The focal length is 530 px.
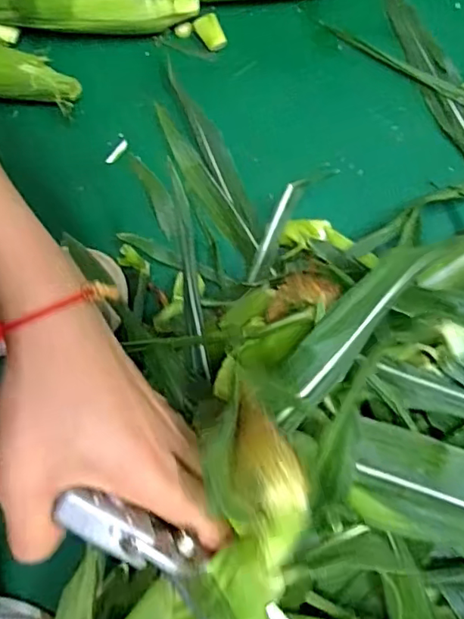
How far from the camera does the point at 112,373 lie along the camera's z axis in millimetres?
255

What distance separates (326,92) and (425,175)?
0.436 ft

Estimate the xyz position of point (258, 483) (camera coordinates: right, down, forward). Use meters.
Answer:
(0.011, 0.070, 0.245)

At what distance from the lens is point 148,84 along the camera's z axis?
0.54 m

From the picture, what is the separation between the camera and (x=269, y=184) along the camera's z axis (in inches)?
20.32

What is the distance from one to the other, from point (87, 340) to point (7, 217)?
0.07m

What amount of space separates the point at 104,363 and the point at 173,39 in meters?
0.43

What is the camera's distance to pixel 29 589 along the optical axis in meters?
0.48

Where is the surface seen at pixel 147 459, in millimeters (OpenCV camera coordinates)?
(-37, 62, 251)

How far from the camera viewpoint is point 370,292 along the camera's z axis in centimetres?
33.2

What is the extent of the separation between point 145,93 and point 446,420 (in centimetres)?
42.2

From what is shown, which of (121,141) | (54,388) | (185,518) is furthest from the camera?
(121,141)

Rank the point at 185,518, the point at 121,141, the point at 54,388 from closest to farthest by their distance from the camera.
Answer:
the point at 54,388 < the point at 185,518 < the point at 121,141

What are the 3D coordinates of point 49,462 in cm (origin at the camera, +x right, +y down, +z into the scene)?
(-7.4, 5.9, 23.4)

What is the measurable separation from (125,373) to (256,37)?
43.1 centimetres

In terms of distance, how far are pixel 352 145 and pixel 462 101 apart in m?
0.12

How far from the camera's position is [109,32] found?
20.76 inches

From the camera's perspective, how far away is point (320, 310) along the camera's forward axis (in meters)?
0.34

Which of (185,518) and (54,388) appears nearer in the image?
(54,388)

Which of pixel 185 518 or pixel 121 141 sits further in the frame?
pixel 121 141

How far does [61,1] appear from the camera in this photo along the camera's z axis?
49.7 cm

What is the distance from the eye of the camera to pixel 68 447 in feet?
0.77

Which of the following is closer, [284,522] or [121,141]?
[284,522]
